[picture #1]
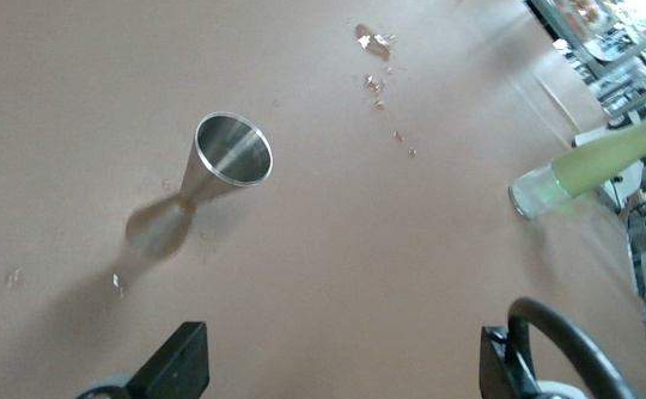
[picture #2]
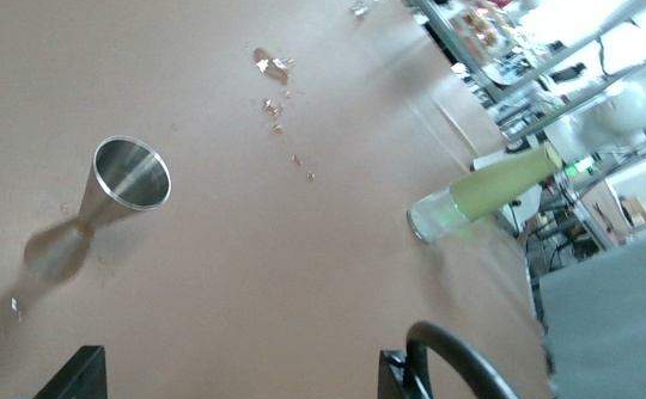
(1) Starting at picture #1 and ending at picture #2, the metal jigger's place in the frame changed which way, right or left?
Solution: left
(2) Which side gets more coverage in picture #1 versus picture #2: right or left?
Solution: left
